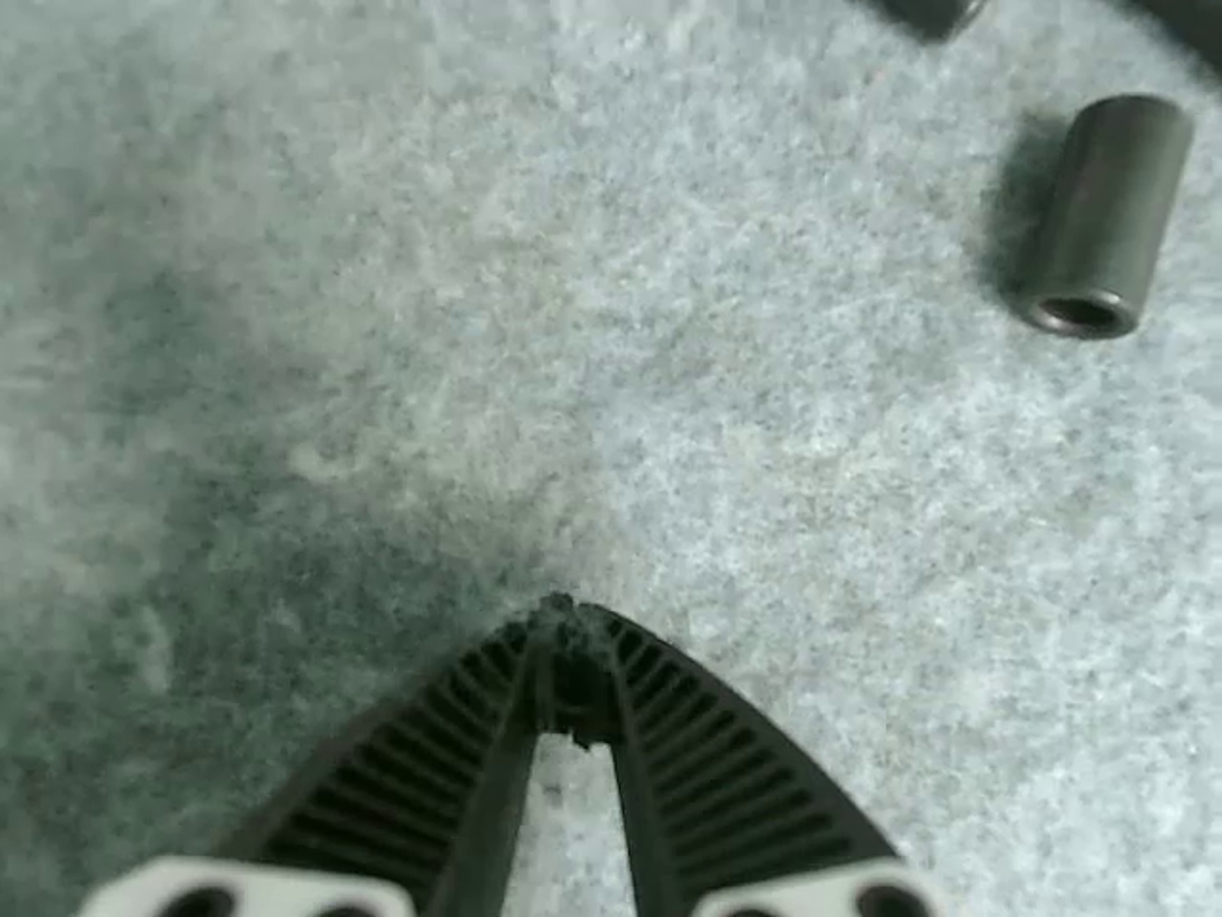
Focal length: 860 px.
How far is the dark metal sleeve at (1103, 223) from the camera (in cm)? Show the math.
True size ≈ 3.6 cm
Endpoints: (1073, 335), (1139, 96)
Size in the image = sqrt((1139 - 1073)^2 + (335 - 96)^2) = 248 px
Depth = focal length * true size / size in the image = 860 * 3.6 / 248 = 12.5 cm
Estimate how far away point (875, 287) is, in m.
0.140
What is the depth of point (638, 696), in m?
0.105
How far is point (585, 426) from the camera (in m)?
0.136
